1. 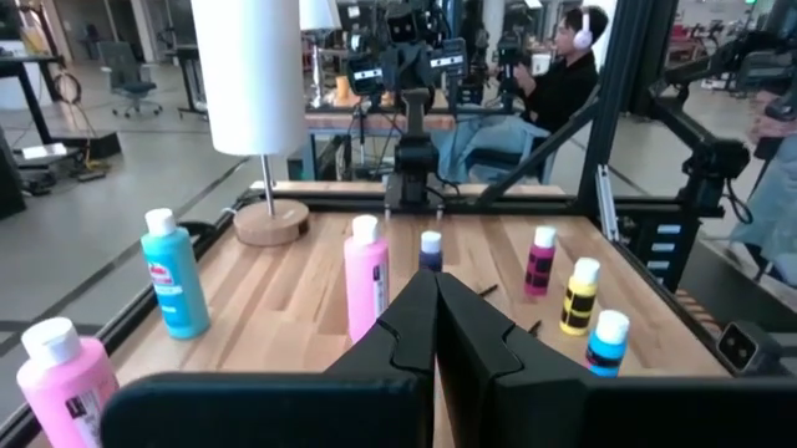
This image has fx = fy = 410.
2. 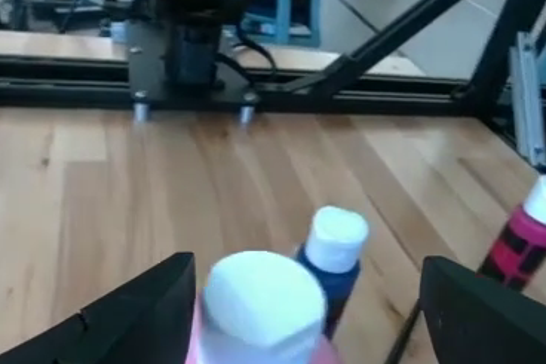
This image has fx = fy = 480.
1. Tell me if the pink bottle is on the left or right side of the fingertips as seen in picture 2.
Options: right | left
right
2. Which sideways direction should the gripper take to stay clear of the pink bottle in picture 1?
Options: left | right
right
